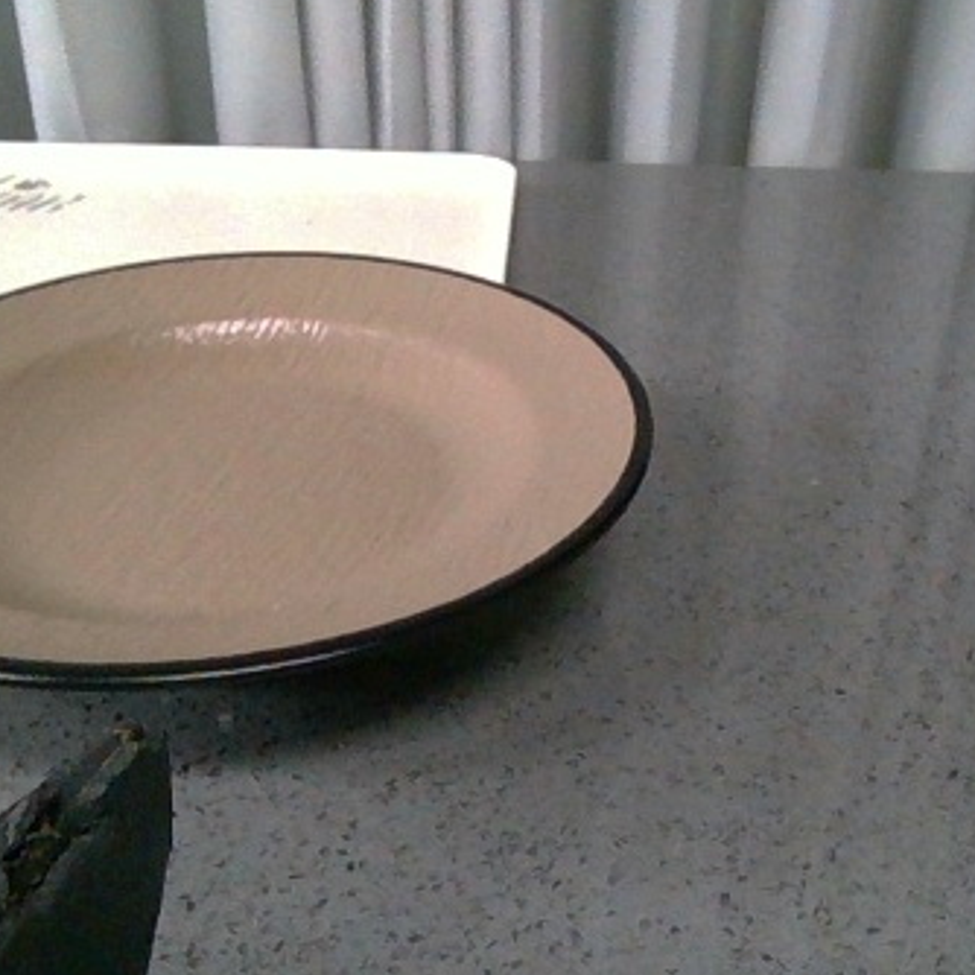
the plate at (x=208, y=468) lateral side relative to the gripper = left
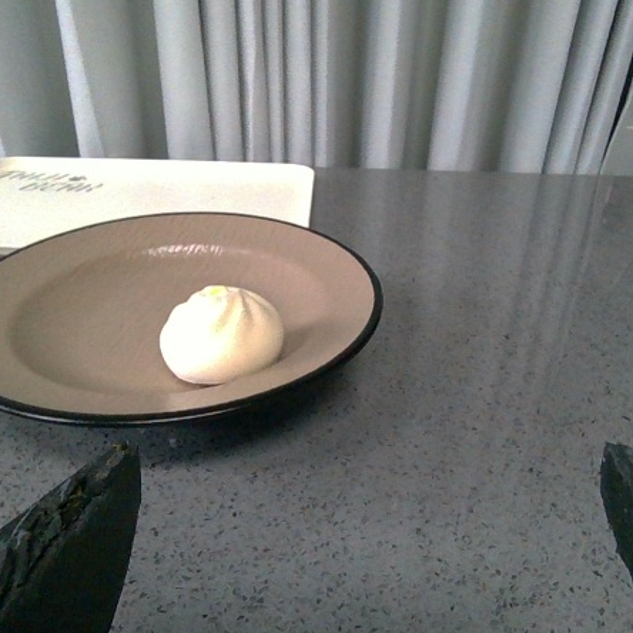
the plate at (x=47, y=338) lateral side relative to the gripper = left
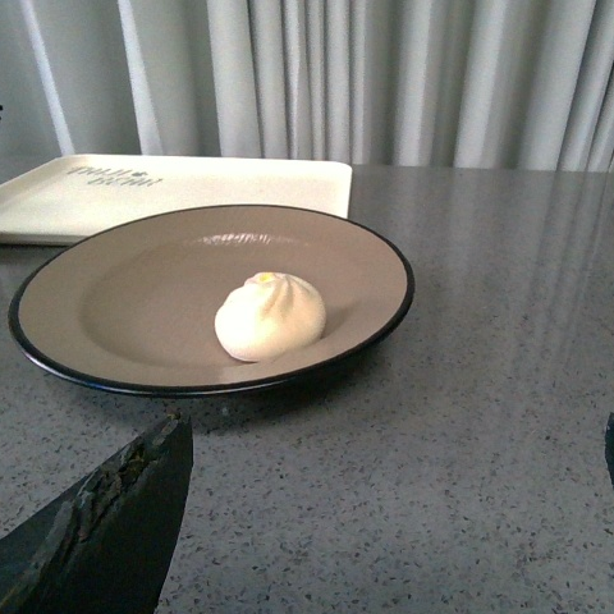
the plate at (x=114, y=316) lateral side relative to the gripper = left
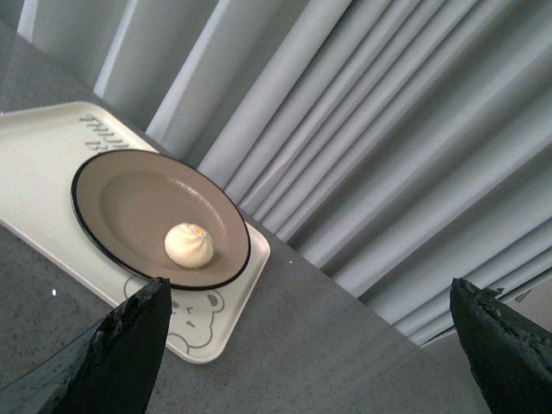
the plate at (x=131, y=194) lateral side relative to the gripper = left
